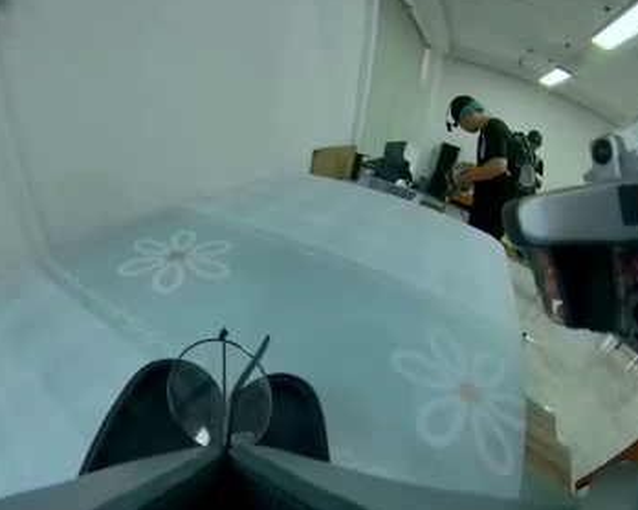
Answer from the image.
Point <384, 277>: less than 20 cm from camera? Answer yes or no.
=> no
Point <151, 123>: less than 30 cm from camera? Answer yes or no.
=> no
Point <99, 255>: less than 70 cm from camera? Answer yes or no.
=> yes
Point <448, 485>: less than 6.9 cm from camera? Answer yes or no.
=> no
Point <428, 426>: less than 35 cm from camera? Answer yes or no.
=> yes
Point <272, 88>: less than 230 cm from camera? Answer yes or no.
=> yes
